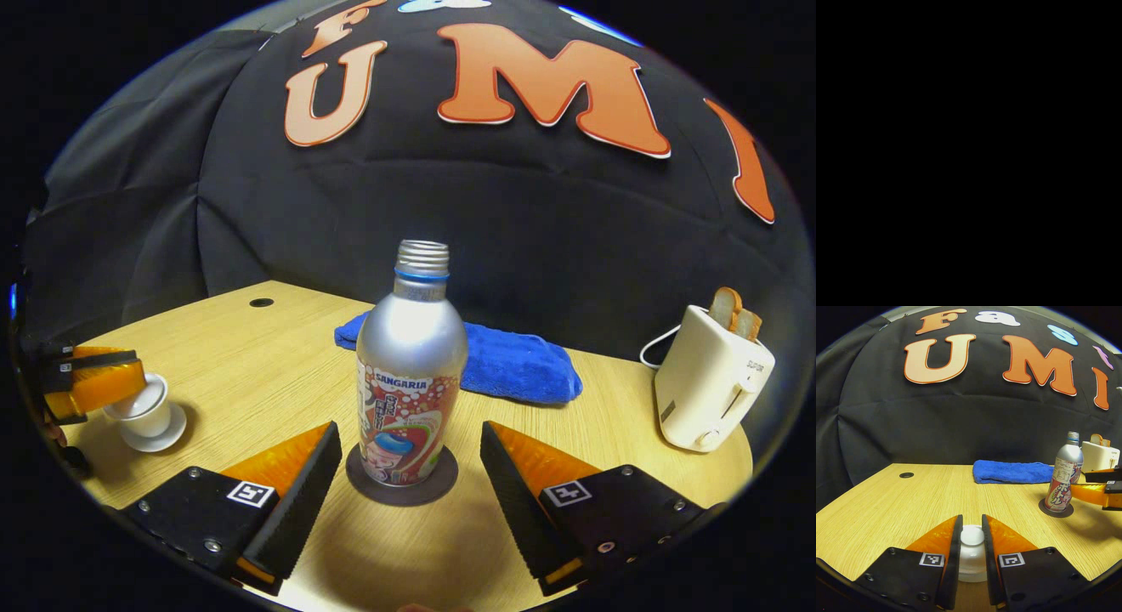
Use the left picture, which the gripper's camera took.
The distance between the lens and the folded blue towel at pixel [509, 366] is 27 centimeters.
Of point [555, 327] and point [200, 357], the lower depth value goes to point [200, 357].
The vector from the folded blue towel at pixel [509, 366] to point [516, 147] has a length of 32 centimeters.
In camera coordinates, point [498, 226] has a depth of 36 centimeters.
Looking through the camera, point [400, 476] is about 14 centimeters away.
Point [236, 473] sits 7 centimeters from the camera.
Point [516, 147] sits 29 centimeters from the camera.
